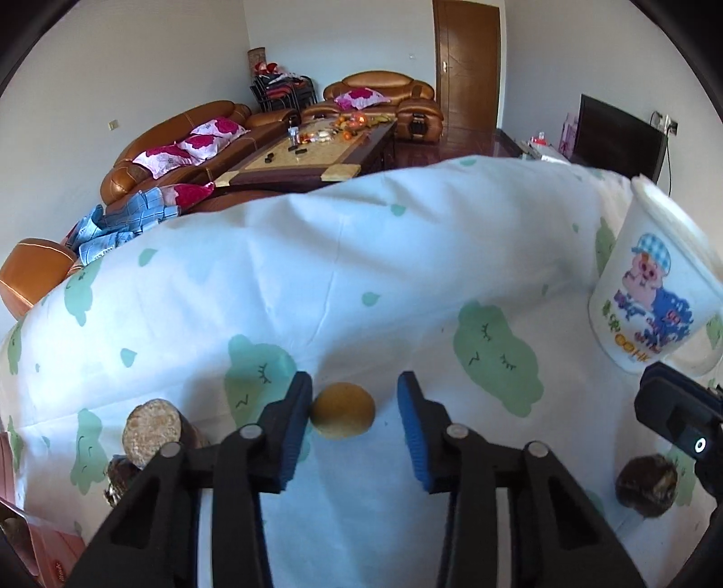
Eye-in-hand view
Prompt: Give me the range from the camera to the spot at [494, 123].
a. 524.9 centimetres
b. 286.5 centimetres
Response: b

Prompt: Is it the case that the spot at [167, 470] is closer to the camera than the spot at [184, 290]?
a. Yes
b. No
Response: a

Prompt: Tell me whether the spot at [467, 102] is closer to the camera than the spot at [239, 187].
a. No
b. Yes
Response: a

Prompt: Tell me how far it is between the spot at [184, 290] and the spot at [494, 123].
a. 432.3 centimetres
b. 874.4 centimetres
c. 1768.6 centimetres
Response: a

Prompt: In this picture, how far from the camera is the spot at [460, 319]?
a. 28.3 centimetres
b. 14.1 centimetres
Response: b

Prompt: Distance of the spot at [467, 102] relative to the spot at [329, 336]?
a. 175.0 centimetres
b. 270.2 centimetres
c. 417.3 centimetres
Response: c

